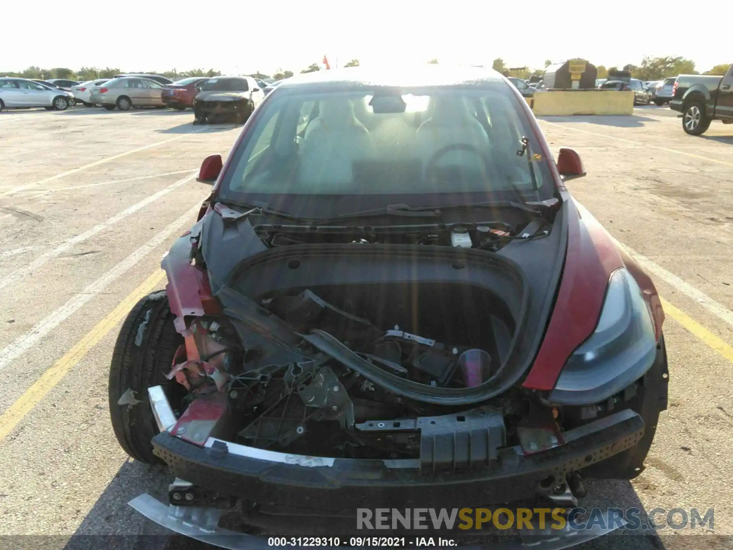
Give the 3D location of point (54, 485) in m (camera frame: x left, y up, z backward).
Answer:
(1.43, -0.97, -2.72)

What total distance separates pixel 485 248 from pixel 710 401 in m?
1.68

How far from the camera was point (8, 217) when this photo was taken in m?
7.61

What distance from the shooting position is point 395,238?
282 cm

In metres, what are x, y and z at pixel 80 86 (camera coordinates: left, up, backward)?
(13.70, 9.02, -28.36)

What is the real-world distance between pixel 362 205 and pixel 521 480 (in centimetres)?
166

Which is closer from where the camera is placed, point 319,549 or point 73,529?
point 319,549

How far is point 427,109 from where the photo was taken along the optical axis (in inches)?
139

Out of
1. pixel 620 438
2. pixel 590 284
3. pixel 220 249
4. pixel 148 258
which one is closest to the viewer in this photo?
pixel 620 438

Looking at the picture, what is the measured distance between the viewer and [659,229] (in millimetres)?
6617

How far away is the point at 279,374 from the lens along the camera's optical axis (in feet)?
7.17

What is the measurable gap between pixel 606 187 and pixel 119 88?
24.5 m

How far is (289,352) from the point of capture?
222 cm

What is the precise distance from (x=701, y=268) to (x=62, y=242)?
6.42 metres

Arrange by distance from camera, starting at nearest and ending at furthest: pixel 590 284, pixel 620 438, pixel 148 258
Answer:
pixel 620 438
pixel 590 284
pixel 148 258

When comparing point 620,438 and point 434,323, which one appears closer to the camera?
point 620,438

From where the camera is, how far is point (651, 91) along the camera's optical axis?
32375mm

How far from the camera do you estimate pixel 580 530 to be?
1.98 m

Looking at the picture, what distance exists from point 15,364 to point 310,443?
8.91 ft

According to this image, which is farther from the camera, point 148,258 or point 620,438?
point 148,258

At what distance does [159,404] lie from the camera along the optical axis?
218cm

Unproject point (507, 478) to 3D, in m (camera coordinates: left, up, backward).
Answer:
(-0.43, -0.63, -1.82)

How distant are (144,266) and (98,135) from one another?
13.4 metres
